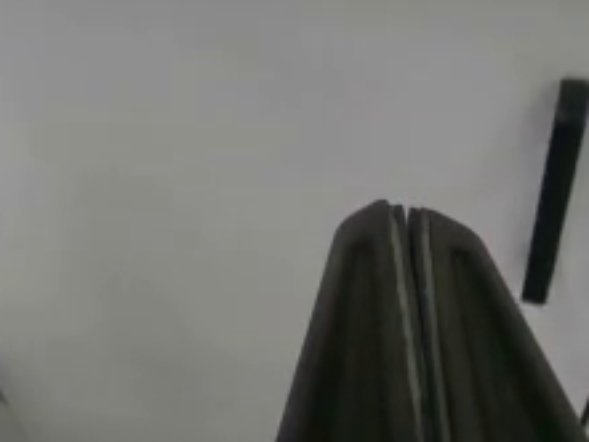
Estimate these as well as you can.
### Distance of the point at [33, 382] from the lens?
The depth is 23.0 in.

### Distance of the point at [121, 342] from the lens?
The depth is 20.1 in.

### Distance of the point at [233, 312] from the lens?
The depth is 17.8 in.

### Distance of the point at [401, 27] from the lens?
The depth is 11.6 in.

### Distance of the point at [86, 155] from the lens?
The depth is 15.7 in.

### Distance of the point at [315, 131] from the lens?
The depth is 13.5 in.

